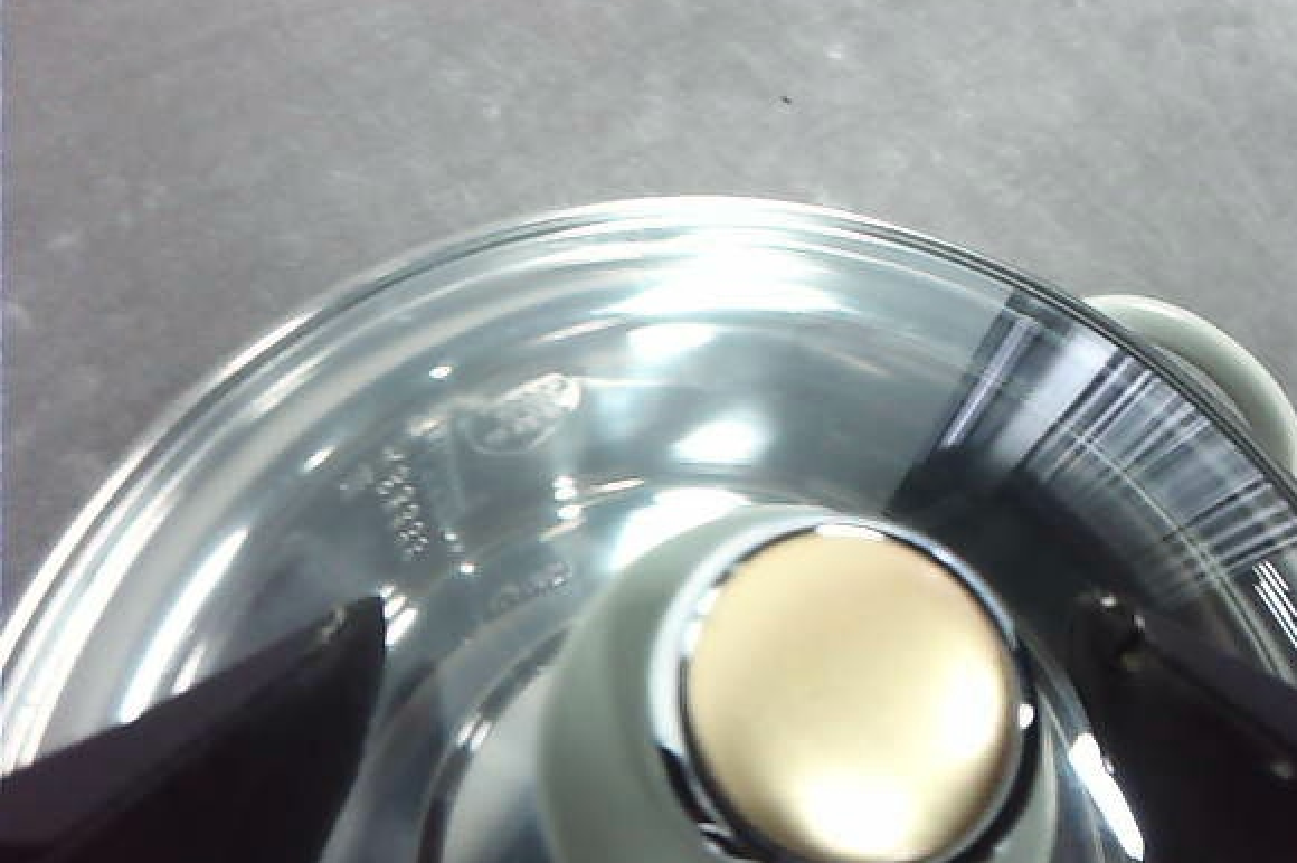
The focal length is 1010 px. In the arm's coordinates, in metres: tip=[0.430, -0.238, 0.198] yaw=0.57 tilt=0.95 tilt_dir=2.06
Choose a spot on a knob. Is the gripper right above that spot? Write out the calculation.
Knob: at (850, 709)
Where the gripper would land: (731, 624)
Error right in the image ~ 0.014 m
Error up in the image ~ -0.014 m
Image right, in the arm's axes = (cos(yaw), sin(yaw)) = (cos(0.57), sin(0.57)) = (0.842, 0.540)
Image up, in the arm's axes = (-sin(yaw), cos(yaw)) = (-0.540, 0.842)
Move = error right * image right + error up * image up = 0.014 * (0.842, 0.540) + (-0.014) * (-0.540, 0.842) = (0.019, -0.004) m
New position = tip + move = (0.430, -0.238) + (0.019, -0.004) = (0.449, -0.242) m
Distance to move = sqrt(0.019**2 + (-0.004)**2) = 0.019 m
Lined up (within 0.02 m)? 0.019 < 0.02, so yes
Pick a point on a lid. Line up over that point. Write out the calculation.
Lid: at (562, 421)
Where the gripper would land: (731, 624)
Error right in the image ~ -0.030 m
Error up in the image ~ 0.075 m
Image right, in the arm's axes = (cos(yaw), sin(yaw)) = (cos(0.57), sin(0.57)) = (0.842, 0.540)
Image up, in the arm's axes = (-sin(yaw), cos(yaw)) = (-0.540, 0.842)
Move = error right * image right + error up * image up = -0.030 * (0.842, 0.540) + 0.075 * (-0.540, 0.842) = (-0.066, 0.047) m
New position = tip + move = (0.430, -0.238) + (-0.066, 0.047) = (0.364, -0.191) m
Distance to move = sqrt((-0.066)**2 + 0.047**2) = 0.081 m
Already lined up (within 0.02 m)? 0.081 >= 0.02, so no
